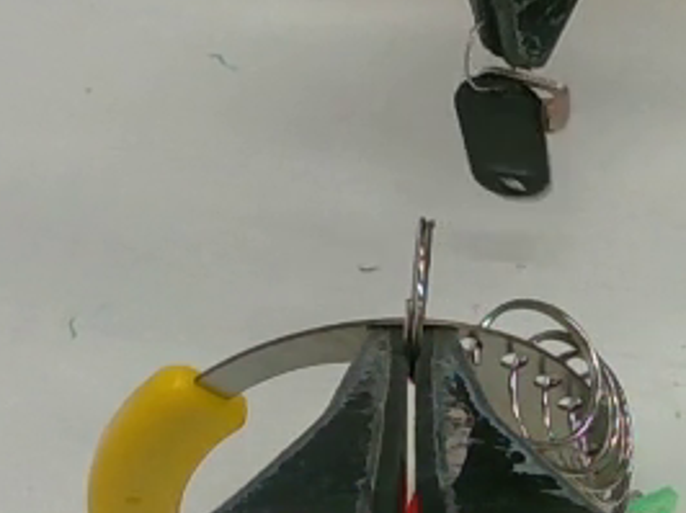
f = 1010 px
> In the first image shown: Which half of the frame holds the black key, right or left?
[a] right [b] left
a
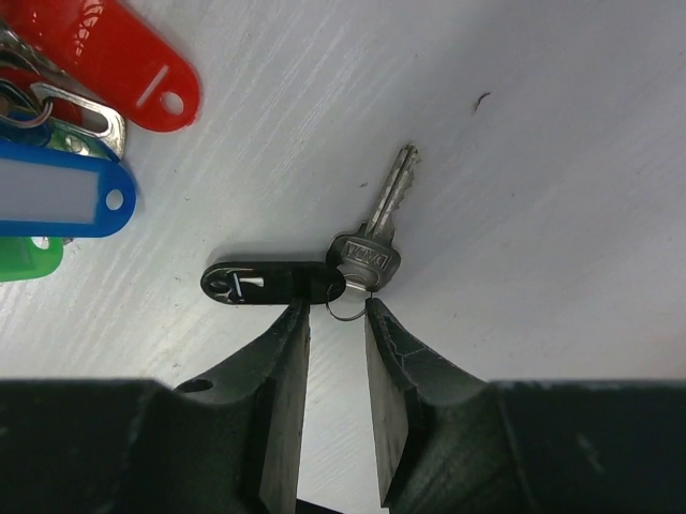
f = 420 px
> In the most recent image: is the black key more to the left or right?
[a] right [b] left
b
